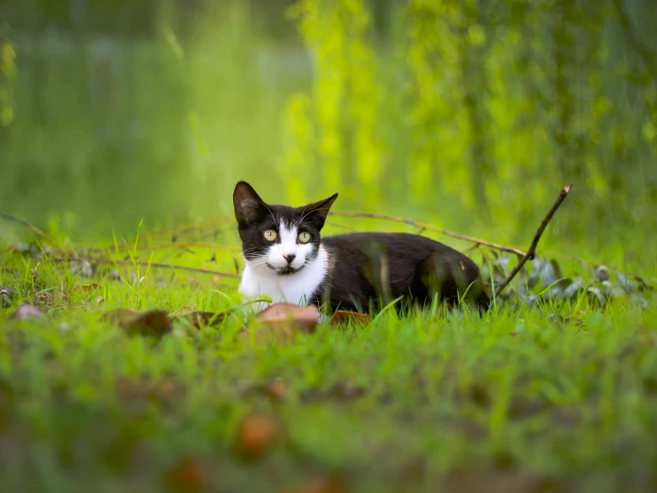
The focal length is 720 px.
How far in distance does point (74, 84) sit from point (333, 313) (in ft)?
17.3

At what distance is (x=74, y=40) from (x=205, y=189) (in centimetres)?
210

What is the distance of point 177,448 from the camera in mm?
1314

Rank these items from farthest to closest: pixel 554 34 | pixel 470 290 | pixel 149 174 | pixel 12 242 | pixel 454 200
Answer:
pixel 149 174, pixel 454 200, pixel 554 34, pixel 12 242, pixel 470 290

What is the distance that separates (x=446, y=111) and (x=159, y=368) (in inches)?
141

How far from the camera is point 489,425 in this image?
1.49 meters

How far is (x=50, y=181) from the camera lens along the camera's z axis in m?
6.44

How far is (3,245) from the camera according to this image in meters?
3.54

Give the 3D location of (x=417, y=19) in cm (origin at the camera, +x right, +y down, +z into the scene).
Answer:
(60, -152, 481)

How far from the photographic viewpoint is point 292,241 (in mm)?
2907

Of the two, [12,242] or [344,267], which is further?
[12,242]

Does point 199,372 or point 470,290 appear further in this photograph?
point 470,290

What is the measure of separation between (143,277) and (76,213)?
10.5 feet

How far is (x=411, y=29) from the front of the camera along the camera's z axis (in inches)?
194

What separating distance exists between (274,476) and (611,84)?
13.6 ft

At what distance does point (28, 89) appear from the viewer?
21.9ft

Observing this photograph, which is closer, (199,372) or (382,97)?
(199,372)

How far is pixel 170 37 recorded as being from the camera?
3.69 m

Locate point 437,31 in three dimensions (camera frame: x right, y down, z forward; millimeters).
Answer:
(734, -1446, 4840)

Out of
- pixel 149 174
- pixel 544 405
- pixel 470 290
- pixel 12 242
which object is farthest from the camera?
pixel 149 174

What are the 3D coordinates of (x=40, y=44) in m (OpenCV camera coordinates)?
(-2.79, -1.95, 6.97)

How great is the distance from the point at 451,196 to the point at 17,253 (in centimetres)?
318

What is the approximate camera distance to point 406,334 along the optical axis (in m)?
2.12
